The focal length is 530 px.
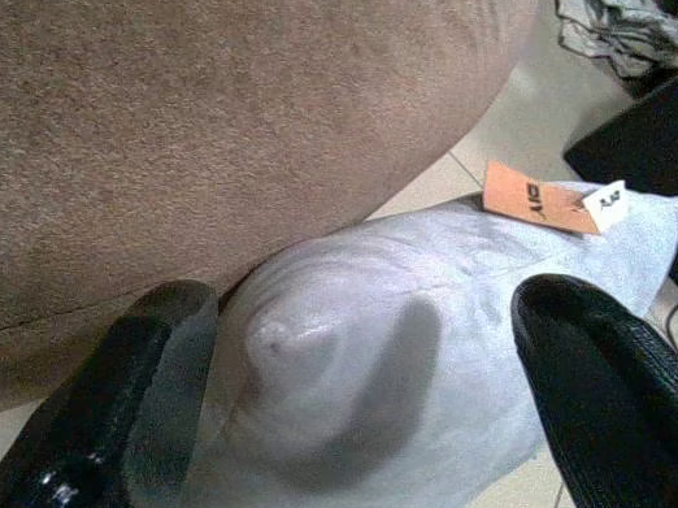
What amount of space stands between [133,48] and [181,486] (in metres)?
0.104

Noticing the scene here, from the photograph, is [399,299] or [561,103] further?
[561,103]

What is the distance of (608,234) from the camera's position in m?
0.231

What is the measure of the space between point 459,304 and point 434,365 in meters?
0.021

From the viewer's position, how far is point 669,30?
3.666ft

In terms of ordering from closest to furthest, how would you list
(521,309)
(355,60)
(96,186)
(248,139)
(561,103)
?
1. (521,309)
2. (96,186)
3. (248,139)
4. (355,60)
5. (561,103)

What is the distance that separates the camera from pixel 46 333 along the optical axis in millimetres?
146

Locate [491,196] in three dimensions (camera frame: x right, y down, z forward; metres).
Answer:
(0.064, -0.024, 0.226)

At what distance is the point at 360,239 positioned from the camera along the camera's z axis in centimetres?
17.3

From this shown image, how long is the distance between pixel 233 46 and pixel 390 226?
8.2 cm

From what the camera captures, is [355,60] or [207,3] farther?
[355,60]

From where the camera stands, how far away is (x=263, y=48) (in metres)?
0.157

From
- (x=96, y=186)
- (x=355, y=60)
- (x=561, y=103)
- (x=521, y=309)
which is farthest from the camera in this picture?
(x=561, y=103)

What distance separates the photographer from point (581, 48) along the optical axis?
112.8 cm

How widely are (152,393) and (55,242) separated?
0.257 ft

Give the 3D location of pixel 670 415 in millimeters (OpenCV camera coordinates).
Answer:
(39, 19, 64)

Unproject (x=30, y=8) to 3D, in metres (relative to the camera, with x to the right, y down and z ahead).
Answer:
(-0.070, -0.056, 0.119)

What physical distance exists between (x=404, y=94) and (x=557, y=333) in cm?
13.5

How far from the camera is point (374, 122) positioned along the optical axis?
0.625 ft

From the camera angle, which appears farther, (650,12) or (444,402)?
(650,12)

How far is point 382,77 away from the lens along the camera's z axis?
0.192 m

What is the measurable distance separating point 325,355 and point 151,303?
2.24 inches

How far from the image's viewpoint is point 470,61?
9.51 inches
